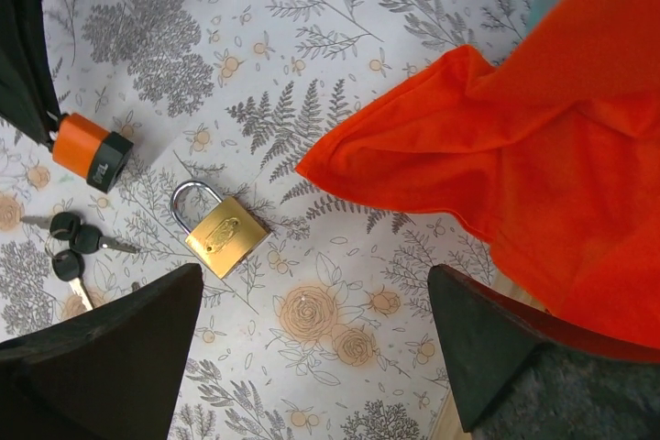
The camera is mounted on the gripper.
remaining gripper advance to the brass padlock (metres)	0.09
forward gap from the fingertips along the gripper's pointing direction to the small key at column 66, row 261 (metres)	0.09
the small key at column 66, row 261 lateral side relative to the gripper	left
L/R of the brass padlock w.r.t. gripper	left
